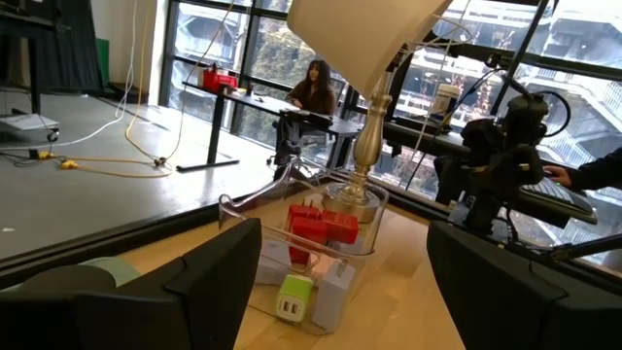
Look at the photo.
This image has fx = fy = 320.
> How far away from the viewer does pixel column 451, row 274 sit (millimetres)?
Pixel column 451, row 274 sits about 90 millimetres away.
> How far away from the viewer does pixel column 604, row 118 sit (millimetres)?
Pixel column 604, row 118 sits about 2802 millimetres away.
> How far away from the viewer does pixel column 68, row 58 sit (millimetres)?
Pixel column 68, row 58 sits about 3913 millimetres away.
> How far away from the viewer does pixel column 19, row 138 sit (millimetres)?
Pixel column 19, row 138 sits about 2621 millimetres away.
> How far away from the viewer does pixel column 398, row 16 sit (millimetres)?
Pixel column 398, row 16 sits about 490 millimetres away.
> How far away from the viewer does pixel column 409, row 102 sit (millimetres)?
Pixel column 409, row 102 sits about 3387 millimetres away.
